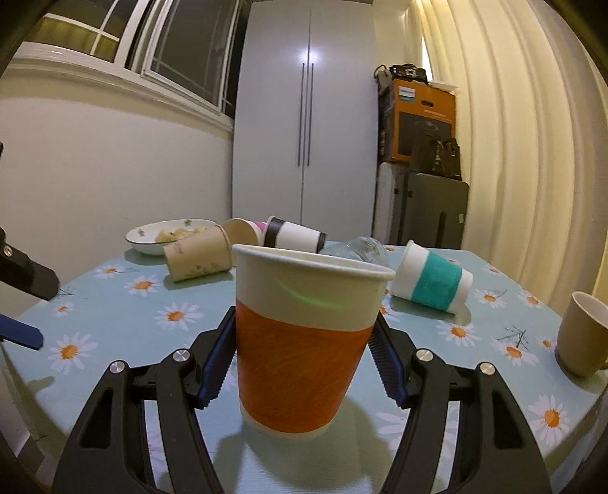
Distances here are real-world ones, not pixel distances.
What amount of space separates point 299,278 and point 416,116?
4.818ft

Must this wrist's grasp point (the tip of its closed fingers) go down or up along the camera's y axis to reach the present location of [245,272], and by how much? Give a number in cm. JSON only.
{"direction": "up", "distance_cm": 2.9}

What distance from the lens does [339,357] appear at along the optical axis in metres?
0.081

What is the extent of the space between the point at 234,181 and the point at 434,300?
5.166ft

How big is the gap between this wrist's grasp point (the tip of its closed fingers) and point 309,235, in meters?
0.229

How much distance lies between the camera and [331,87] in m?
1.319

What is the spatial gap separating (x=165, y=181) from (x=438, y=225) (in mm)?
1329

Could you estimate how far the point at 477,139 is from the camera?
0.864 m

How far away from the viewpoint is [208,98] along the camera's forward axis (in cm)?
112.0

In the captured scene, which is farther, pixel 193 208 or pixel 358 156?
pixel 358 156

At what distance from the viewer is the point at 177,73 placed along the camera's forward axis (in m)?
0.761

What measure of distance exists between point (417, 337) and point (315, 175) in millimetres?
1454

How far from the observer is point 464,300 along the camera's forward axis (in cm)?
21.0

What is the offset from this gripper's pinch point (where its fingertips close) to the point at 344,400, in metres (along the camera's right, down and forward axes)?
(0.029, 0.066, 0.007)

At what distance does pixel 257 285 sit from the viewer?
0.079 metres

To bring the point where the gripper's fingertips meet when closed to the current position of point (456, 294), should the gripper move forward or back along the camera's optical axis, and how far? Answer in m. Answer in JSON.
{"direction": "forward", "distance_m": 0.084}

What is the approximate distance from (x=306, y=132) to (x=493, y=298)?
1493 millimetres

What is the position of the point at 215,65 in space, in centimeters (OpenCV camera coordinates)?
(-55.2, -121.0, 106.9)

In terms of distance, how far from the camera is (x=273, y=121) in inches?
55.98

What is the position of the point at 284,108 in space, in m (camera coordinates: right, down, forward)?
(-0.118, -0.989, 1.389)

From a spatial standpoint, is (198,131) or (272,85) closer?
(198,131)

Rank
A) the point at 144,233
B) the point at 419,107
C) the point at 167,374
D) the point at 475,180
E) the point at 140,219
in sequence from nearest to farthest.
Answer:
the point at 167,374, the point at 144,233, the point at 140,219, the point at 475,180, the point at 419,107

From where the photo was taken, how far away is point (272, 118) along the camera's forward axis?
1416 mm

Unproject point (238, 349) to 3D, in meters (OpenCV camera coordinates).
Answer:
(-0.028, 0.043, 0.096)

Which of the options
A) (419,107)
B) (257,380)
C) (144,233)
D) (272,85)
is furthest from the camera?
(272,85)

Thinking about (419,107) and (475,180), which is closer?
(475,180)

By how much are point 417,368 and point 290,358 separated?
0.154 ft
